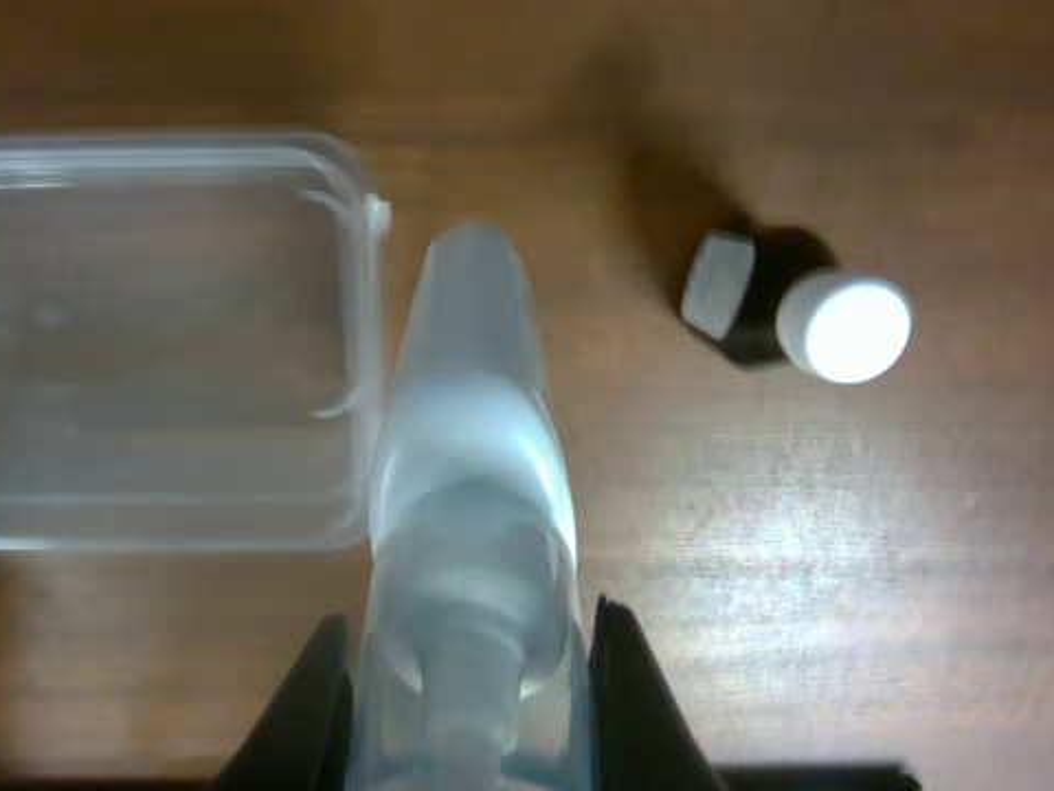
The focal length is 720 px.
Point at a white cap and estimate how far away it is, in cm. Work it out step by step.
Position in the image: (842, 315)
Opposite edges: (835, 380), (850, 276)
Size in pixels = sqrt((850 - 835)^2 + (380 - 276)^2) = 105 px
Real size ≈ 3.0 cm
Depth = focal length * real size / size in pixels = 720 * 3.0 / 105 = 20.6 cm
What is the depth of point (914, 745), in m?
0.37
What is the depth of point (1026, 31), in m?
0.28
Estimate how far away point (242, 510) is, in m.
0.35
